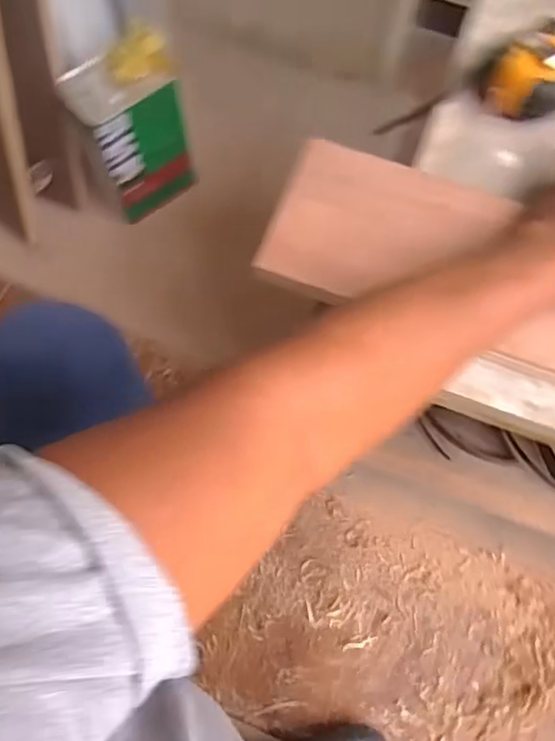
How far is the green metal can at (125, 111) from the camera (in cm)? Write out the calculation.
Edge pixels: (112, 44), (170, 201)
Actual size: about 26.7 cm
Apparent size = sqrt((170 - 112)^2 + (201 - 44)^2) = 167 px
Focal length: about 580 px
Distance from the camera = focal length * actual size / apparent size = 580 * 26.7 / 167 = 92.7 cm
